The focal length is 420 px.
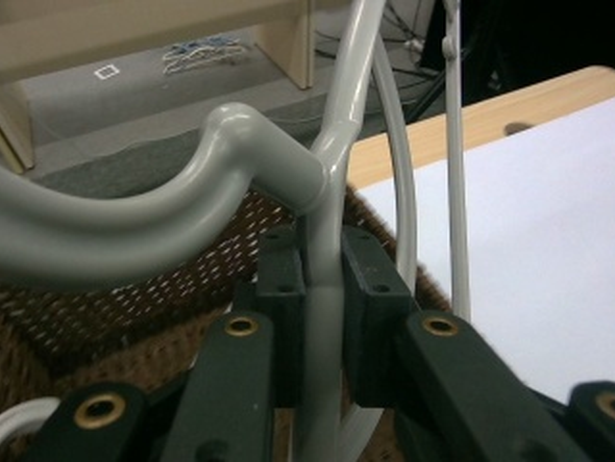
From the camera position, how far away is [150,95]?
1807 millimetres

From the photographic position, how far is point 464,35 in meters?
1.494

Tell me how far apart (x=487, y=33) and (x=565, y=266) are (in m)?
1.295

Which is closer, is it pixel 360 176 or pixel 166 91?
pixel 360 176

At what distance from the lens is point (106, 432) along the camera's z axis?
2.04 inches

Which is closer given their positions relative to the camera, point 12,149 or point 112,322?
point 112,322

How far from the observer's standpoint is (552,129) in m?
0.549

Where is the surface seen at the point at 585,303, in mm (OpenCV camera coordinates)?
(242, 63, 378)

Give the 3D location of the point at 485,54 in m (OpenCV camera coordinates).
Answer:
(0.617, -0.614, 1.489)

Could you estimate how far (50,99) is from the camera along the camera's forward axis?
177.0 centimetres

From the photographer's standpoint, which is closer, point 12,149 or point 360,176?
point 360,176

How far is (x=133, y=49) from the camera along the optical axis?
1.367m

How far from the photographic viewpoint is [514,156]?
1.677 feet

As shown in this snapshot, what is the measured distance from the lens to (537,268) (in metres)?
0.402

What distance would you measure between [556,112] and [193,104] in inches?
58.25

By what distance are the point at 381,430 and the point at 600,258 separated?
0.911ft

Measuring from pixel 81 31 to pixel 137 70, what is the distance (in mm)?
723
